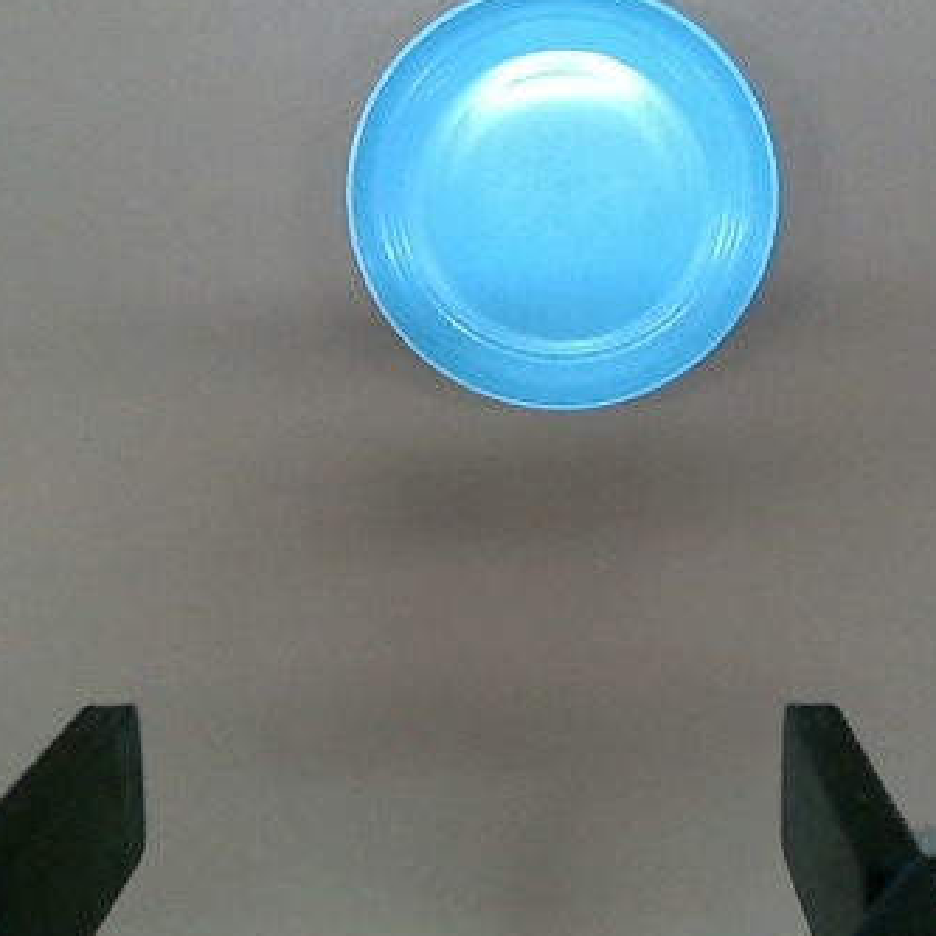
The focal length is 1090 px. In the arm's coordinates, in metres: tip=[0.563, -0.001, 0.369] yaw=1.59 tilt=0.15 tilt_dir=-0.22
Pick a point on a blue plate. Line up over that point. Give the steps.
Blue plate: pixel (560, 189)
Where the gripper would land: (539, 269)
Offset right in the image ≈ 0.011 m
Offset up in the image ≈ 0.038 m
Image right, in the arm's axes = (cos(yaw), sin(yaw)) = (cos(1.59), sin(1.59)) = (-0.019, 1.000)
Image up, in the arm's axes = (-sin(yaw), cos(yaw)) = (-1.000, -0.019)
Move = offset right · image right + offset up · image up = 0.011 · (-0.019, 1.000) + 0.038 · (-1.000, -0.019) = (-0.038, 0.010) m
Goal = tip + move = (0.563, -0.001) + (-0.038, 0.010) = (0.525, 0.009) m
Length of the move = √((-0.038)² + 0.010²) = 0.039 m
Lined up before moving (within 0.02 m)? 0.039 ≥ 0.02, so no
